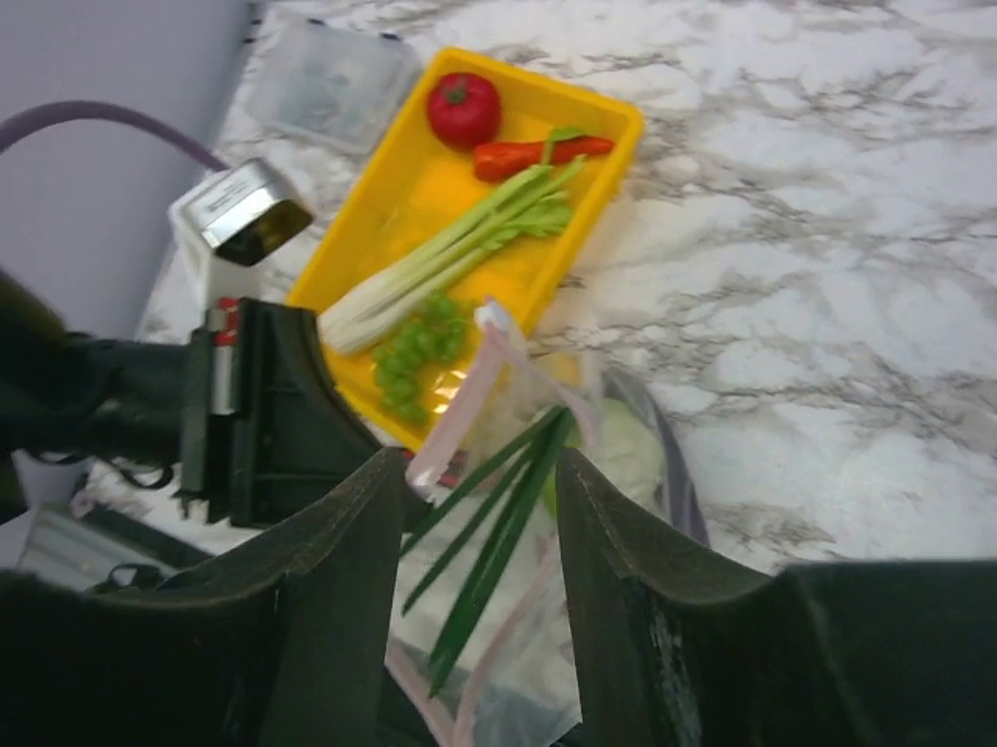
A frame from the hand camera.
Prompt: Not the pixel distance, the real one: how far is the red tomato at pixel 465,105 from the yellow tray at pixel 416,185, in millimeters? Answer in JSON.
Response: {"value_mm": 110}

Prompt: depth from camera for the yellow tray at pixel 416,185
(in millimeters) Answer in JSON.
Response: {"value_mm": 683}

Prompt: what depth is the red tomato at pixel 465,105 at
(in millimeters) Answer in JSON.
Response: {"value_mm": 612}

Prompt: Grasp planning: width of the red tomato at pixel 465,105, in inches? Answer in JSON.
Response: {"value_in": 2.9}

